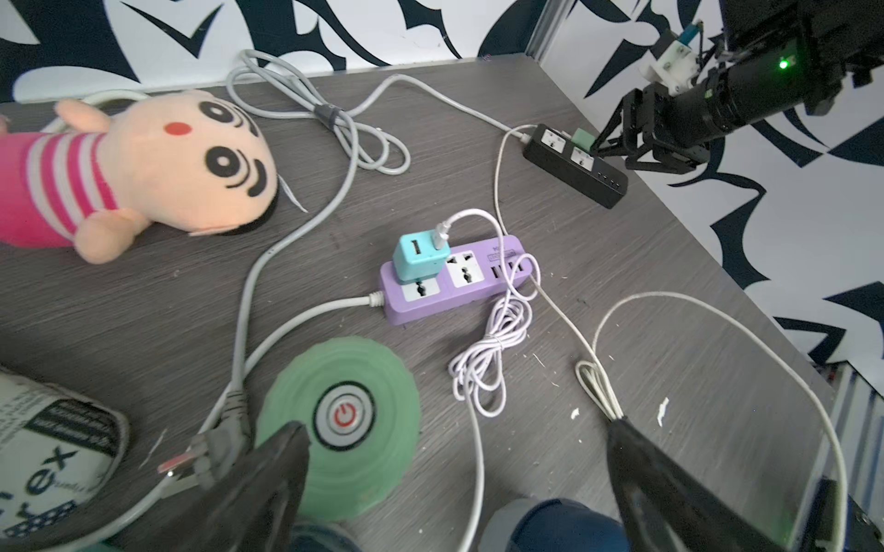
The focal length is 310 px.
fingers to the mint green cordless meat grinder at <339, 419> forward along the gripper's axis: 37 mm
Vertical direction from the tool axis to the plush doll at <143, 171> in wrist view: up
end effector tip to the teal adapter at <417, 258> distance: 163 mm
